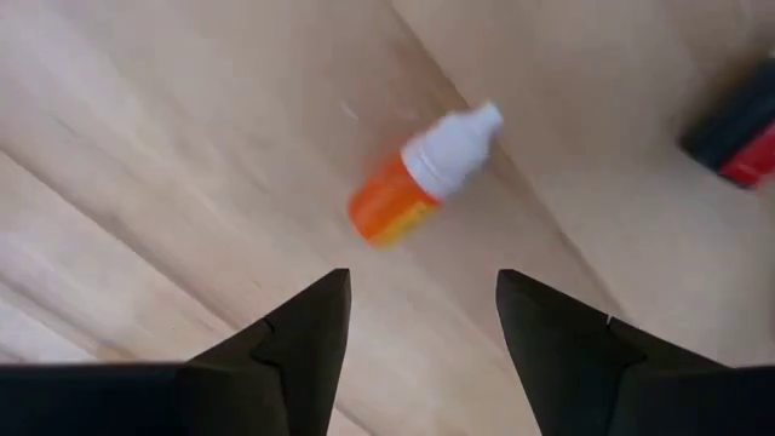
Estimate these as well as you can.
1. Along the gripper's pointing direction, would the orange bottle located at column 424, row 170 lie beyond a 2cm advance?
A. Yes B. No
B. No
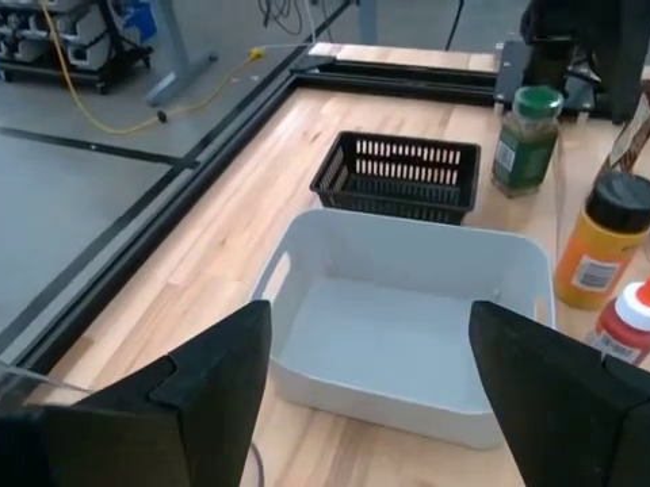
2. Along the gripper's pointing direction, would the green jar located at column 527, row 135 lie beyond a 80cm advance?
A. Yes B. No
B. No
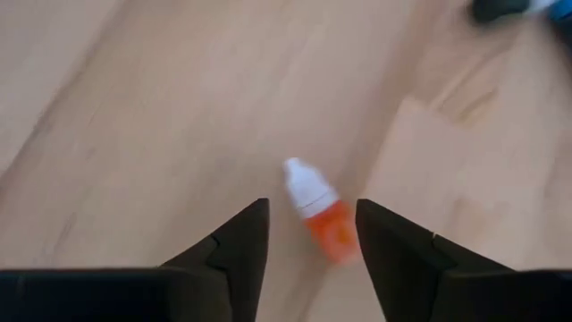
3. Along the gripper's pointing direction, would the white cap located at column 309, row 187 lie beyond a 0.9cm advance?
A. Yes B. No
A. Yes
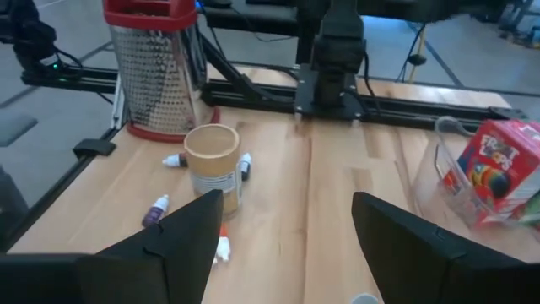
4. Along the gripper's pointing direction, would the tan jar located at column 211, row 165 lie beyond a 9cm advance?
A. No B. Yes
B. Yes
